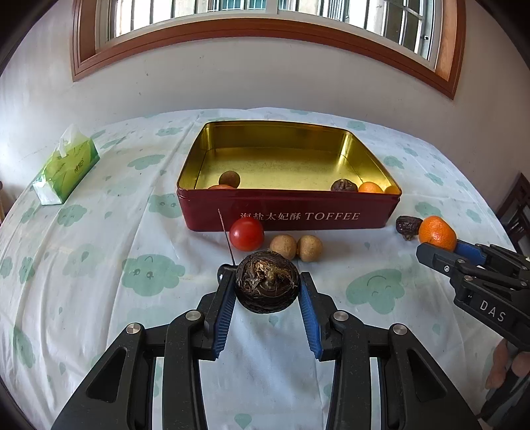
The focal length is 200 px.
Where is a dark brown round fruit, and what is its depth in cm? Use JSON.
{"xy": [267, 286], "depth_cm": 10.3}
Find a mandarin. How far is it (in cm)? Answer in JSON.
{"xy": [370, 187], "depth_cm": 21.7}
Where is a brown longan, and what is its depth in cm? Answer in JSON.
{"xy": [229, 179], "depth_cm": 22.6}
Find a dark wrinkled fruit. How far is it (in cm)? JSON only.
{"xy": [344, 185], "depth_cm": 23.2}
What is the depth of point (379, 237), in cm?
20.7
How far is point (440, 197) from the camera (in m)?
0.285
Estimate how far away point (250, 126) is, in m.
0.291
